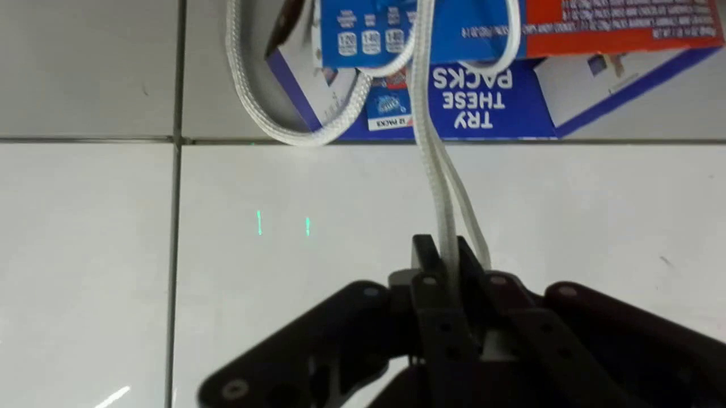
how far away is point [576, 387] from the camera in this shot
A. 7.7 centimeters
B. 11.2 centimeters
A
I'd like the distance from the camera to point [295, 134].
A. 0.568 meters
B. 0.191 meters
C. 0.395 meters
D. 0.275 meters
C
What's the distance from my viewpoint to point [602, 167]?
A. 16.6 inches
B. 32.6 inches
A
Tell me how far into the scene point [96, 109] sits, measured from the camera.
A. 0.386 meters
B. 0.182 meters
A
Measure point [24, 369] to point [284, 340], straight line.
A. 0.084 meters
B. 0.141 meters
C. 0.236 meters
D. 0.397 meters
D
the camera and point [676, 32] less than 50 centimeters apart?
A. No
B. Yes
B
